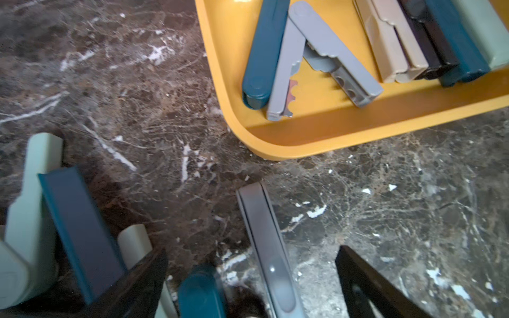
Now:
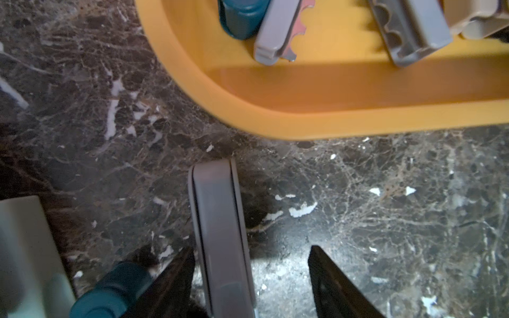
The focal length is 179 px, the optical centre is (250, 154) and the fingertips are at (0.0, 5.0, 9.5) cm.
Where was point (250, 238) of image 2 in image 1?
[283, 237]
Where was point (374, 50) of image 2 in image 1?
[342, 100]
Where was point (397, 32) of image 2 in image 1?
[351, 89]
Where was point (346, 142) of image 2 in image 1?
[337, 160]
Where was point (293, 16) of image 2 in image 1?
[286, 92]
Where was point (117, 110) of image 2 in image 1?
[187, 163]
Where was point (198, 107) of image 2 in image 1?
[236, 153]
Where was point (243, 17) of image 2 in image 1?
[258, 99]
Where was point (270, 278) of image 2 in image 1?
[303, 266]
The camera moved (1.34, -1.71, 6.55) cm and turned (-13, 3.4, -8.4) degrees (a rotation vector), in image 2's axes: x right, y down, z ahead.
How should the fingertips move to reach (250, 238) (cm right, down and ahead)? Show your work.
Same point in image 1: (283, 237)
Lens distortion: small
Without the rotation = (283, 237) rotated by (13, -3.4, 8.4) degrees = (261, 194)
Shift in y = 194 - 238 = -44 px
Pixels from centre = 194 - 154 = 40 px
Depth = (focal length * move down - pixels from centre * move ahead) / shift = (179 * (-1.71) - 40 * 6.55) / (-44) = (-306.09 - 262) / (-44) = -568.09 / (-44) = 12.9 cm
Right of the camera: about 0.0 cm
Down from the camera: about 5.7 cm
From the fingertips = (right, down, depth) - fingertips = (0.0, 5.7, 12.9) - (0.0, 5.0, 9.5) = (0.0, 0.7, 3.4) cm
Between the fingers? no
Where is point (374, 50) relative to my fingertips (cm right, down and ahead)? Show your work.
Same point in image 1: (342, 100)
Lens distortion: small, but non-square pixels can throw off triangulation
Estimated depth: about 13.5 cm
Right of the camera: about 9.5 cm
Down from the camera: about -7.4 cm
From the fingertips = (right, down, depth) - fingertips = (9.5, -7.4, 13.5) - (0.0, 5.0, 9.5) = (9.5, -12.4, 4.0) cm
Between the fingers? no
